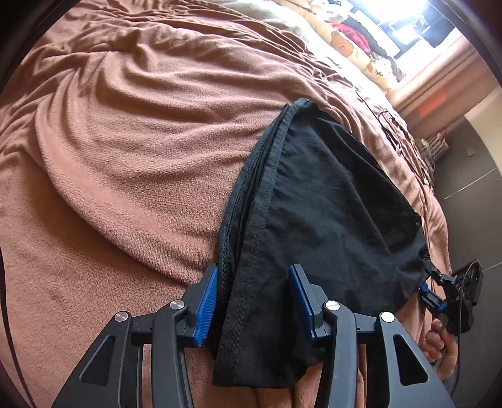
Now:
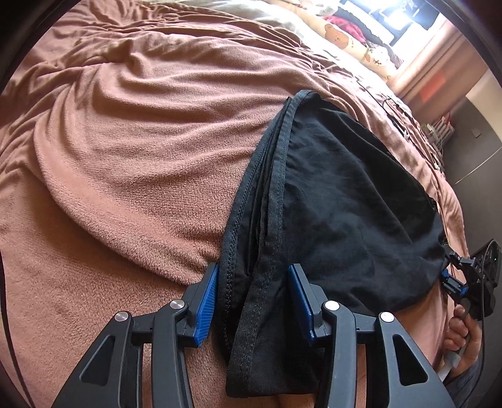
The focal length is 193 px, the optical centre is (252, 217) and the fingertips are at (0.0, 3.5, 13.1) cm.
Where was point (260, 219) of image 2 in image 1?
[247, 220]
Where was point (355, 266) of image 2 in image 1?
[335, 272]
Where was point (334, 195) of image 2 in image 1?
[322, 204]
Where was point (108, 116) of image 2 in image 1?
[111, 107]
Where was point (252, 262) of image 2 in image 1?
[238, 258]
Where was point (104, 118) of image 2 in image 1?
[106, 109]
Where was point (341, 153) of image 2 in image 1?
[332, 163]
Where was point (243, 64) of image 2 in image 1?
[246, 67]
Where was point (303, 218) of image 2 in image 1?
[291, 223]
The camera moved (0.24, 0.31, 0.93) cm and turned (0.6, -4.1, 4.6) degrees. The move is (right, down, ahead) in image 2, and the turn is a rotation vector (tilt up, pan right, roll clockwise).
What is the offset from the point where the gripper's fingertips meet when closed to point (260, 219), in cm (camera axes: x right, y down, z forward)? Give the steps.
Same point in image 1: (247, 220)
Lens distortion: small
Without the rotation = (247, 220) rotated by (-0.6, 4.1, -4.6) degrees = (261, 222)
Parallax in y = 222 - 219 = 3 px, too small to triangulate
Estimated depth: about 12.2 cm
Right of the camera = (x - centre x) * depth / focal length = (260 - 252) * 12.2 / 193 = 0.5 cm
Down from the camera = (y - centre y) * depth / focal length = (219 - 217) * 12.2 / 193 = 0.1 cm
From the fingertips = (right, down, depth) - fingertips = (0.5, 0.1, 12.2) - (0.0, 3.5, 13.1) = (0.5, -3.4, -0.9) cm
Between the fingers? no
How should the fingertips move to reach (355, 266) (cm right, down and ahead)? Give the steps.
Same point in image 1: (335, 272)
Lens distortion: too large to triangulate
Estimated depth: about 12.9 cm
Right of the camera: about 7.9 cm
Down from the camera: about 3.8 cm
From the fingertips = (right, down, depth) - fingertips = (7.9, 3.8, 12.9) - (0.0, 3.5, 13.1) = (7.9, 0.3, -0.2) cm
Between the fingers? no
